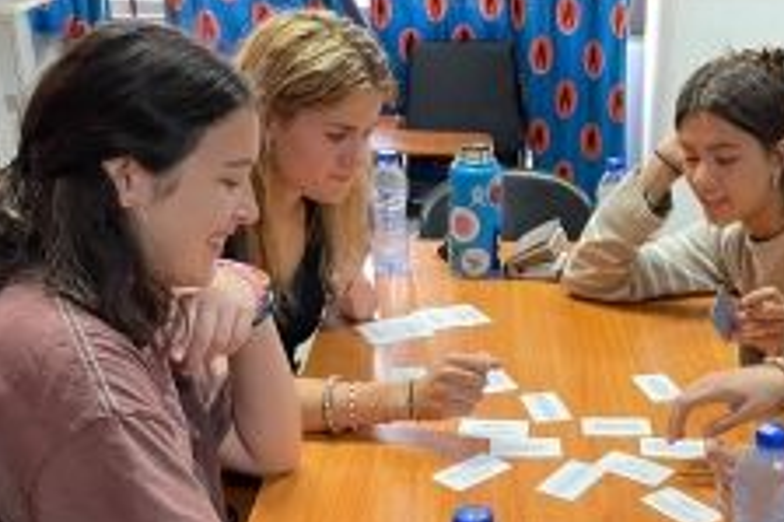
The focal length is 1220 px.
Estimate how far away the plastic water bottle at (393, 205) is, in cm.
225.4
